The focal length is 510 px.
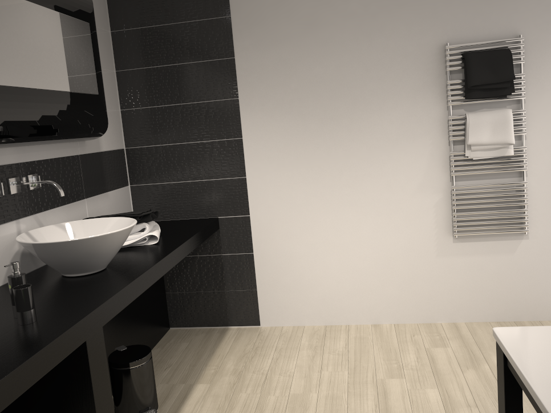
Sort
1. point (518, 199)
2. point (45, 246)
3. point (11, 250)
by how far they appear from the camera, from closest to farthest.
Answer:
point (45, 246) < point (11, 250) < point (518, 199)

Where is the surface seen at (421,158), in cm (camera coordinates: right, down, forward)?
(99, -33, 342)

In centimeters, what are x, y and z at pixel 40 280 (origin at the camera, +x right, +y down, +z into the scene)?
(-111, 35, 239)

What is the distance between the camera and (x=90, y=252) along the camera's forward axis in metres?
2.31

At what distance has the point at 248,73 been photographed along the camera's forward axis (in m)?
3.49

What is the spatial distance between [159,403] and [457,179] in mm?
2336

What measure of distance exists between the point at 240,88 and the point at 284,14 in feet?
1.90

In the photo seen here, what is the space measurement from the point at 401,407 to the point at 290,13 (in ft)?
8.22

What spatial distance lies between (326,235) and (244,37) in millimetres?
1491

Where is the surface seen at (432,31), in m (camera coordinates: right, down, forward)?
(1.02, -1.14, 3.27)

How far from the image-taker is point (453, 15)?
10.6 ft

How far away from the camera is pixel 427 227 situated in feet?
11.5

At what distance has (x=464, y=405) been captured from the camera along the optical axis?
259 centimetres

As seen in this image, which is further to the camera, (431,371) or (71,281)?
(431,371)

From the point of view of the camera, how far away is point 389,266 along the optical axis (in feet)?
11.7

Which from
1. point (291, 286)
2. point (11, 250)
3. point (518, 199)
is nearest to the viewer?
point (11, 250)

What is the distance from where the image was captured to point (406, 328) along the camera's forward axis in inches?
140

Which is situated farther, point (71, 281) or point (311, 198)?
point (311, 198)

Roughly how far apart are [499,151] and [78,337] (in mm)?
2726

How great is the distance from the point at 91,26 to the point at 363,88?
175 centimetres

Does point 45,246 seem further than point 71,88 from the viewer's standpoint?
No

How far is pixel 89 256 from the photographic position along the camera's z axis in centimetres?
232

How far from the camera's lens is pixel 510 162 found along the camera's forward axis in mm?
3342
